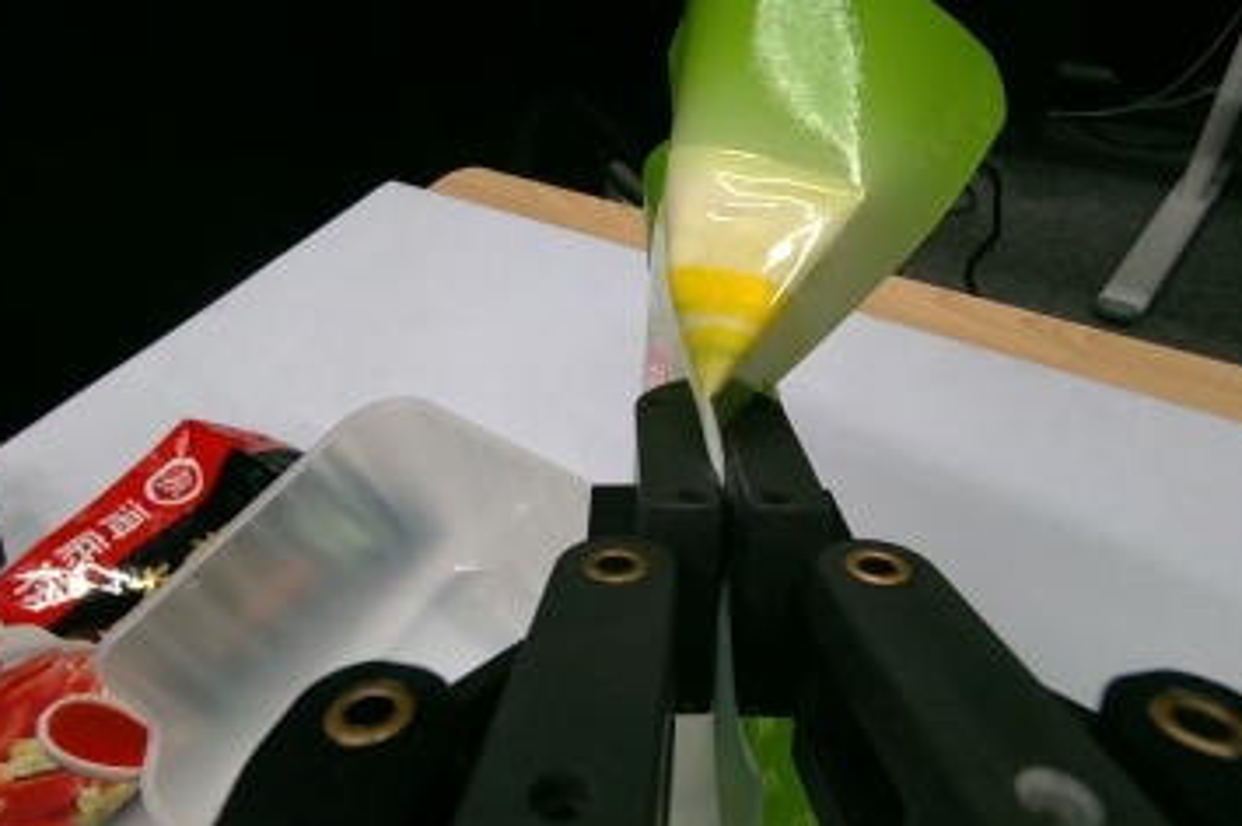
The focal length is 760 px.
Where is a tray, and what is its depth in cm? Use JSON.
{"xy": [313, 579], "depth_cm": 27.6}
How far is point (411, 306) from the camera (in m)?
0.466
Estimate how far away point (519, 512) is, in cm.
28.2
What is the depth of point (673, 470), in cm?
8.8
